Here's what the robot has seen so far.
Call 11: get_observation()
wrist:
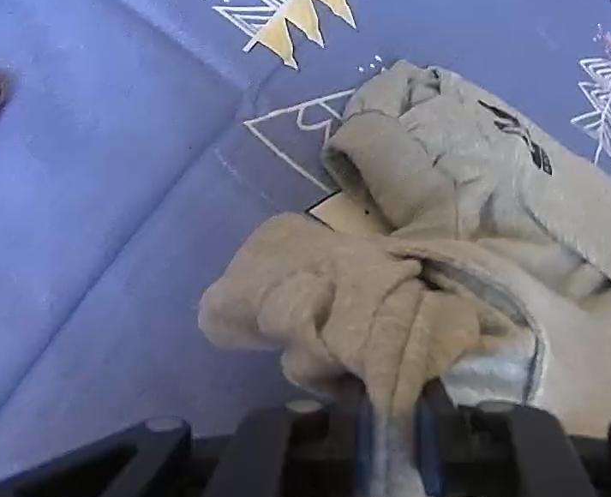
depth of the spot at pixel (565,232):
0.402 m.
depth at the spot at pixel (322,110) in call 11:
0.389 m.
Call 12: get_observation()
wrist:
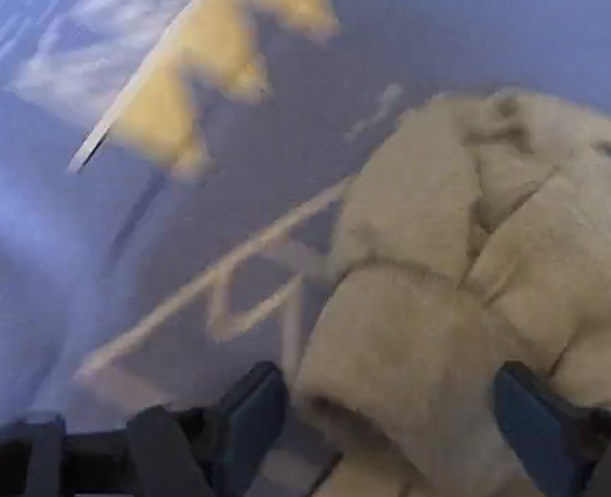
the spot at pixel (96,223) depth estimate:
0.161 m.
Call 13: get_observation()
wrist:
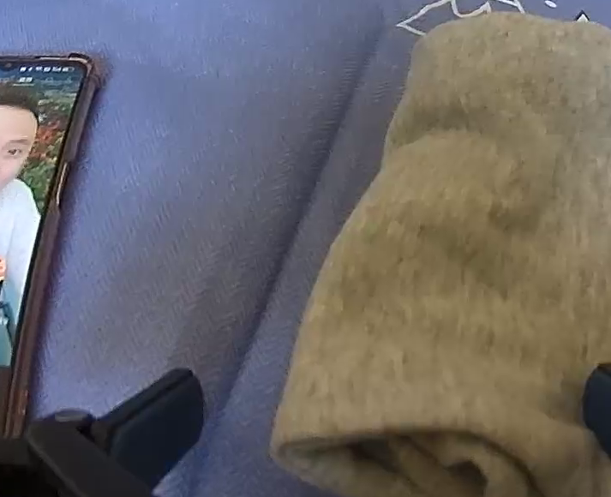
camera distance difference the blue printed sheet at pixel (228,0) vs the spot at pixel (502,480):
0.149 m.
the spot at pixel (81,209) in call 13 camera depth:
0.198 m.
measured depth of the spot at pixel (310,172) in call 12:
0.190 m.
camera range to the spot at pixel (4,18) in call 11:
0.301 m.
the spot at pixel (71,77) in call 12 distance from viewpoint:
0.178 m.
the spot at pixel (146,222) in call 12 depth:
0.166 m.
